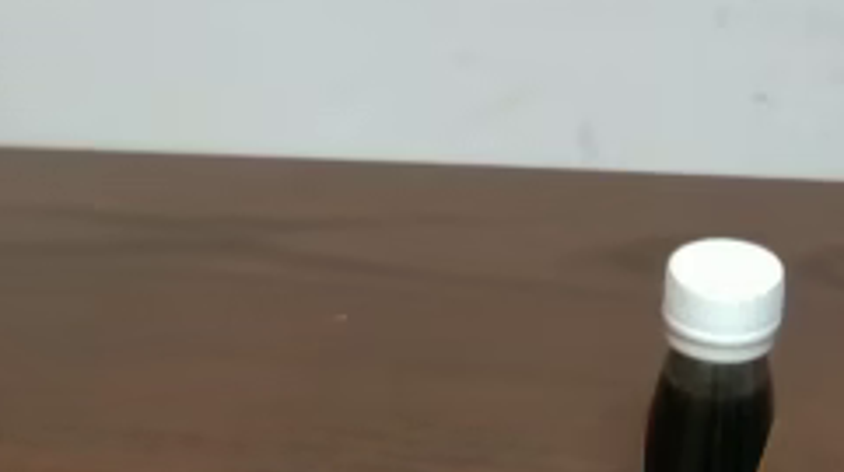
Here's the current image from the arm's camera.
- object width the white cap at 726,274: 2.9 centimeters
